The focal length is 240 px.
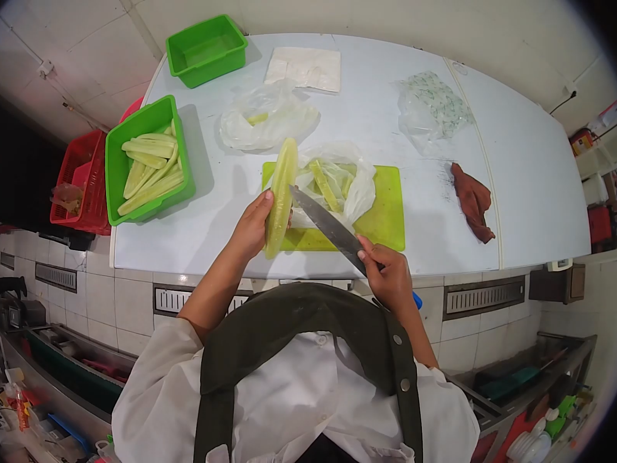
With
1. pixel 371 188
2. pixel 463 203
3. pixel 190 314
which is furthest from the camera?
pixel 463 203

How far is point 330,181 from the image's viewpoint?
51.9cm

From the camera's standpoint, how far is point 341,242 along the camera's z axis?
0.373 meters

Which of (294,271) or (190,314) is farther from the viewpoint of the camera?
(294,271)

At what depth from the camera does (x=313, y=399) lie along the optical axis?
164 mm

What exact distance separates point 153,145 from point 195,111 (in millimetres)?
160

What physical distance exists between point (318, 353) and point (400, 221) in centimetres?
39.9

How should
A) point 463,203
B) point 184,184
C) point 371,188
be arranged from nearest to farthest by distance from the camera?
point 184,184 → point 371,188 → point 463,203

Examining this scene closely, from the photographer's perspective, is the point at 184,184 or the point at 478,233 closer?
the point at 184,184

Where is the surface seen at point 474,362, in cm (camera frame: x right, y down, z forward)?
(141.6, 107.5, 139.5)

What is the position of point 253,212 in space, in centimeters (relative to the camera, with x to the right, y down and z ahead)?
(-8.3, -2.9, 35.1)

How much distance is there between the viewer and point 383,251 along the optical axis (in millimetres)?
343

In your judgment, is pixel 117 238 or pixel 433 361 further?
pixel 117 238

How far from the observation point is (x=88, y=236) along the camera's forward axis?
1325 millimetres

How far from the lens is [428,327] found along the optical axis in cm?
139.8

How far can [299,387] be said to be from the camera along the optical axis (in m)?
0.172

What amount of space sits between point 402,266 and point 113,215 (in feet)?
1.962

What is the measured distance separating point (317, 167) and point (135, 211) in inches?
16.47

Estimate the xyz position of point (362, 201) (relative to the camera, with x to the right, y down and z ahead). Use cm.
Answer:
(11.3, -6.1, 48.6)

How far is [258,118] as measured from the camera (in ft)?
1.830

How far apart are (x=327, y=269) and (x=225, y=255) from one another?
24.2 centimetres

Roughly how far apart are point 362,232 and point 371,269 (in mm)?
178

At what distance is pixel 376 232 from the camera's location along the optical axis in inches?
20.41
